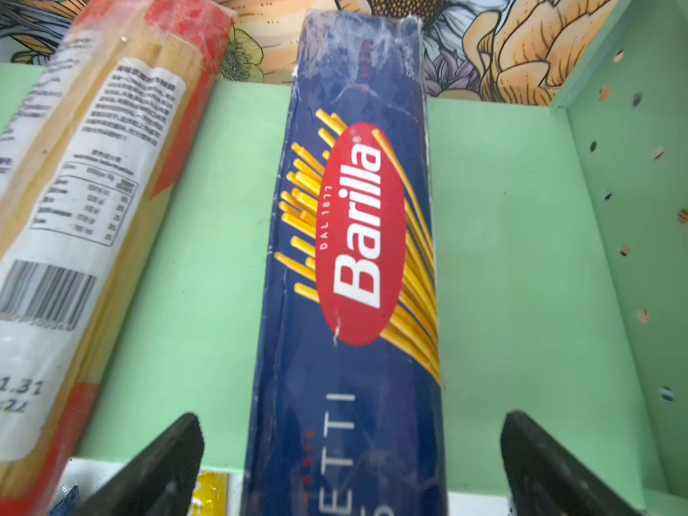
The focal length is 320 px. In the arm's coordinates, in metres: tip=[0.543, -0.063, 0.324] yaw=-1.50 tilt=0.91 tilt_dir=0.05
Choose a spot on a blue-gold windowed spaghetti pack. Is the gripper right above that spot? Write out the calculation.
Blue-gold windowed spaghetti pack: at (346, 425)
Going straight down, the gripper lands at: (348, 430)
Error right in the image ≈ 0.000 m
Error up in the image ≈ 0.002 m
Image right, in the arm's axes = (cos(yaw), sin(yaw)) = (cos(-1.50), sin(-1.50)) = (0.071, -0.997)
Image up, in the arm's axes = (-sin(yaw), cos(yaw)) = (0.997, 0.071)
Move = error right × image right + error up × image up = 0.000 × (0.071, -0.997) + 0.002 × (0.997, 0.071) = (0.002, 0.000) m
New position = tip + move = (0.543, -0.063) + (0.002, 0.000) = (0.545, -0.063) m
Length of the move = √(0.002² + 0.000²) = 0.002 m
Lined up (within 0.02 m)? 0.002 < 0.02, so yes
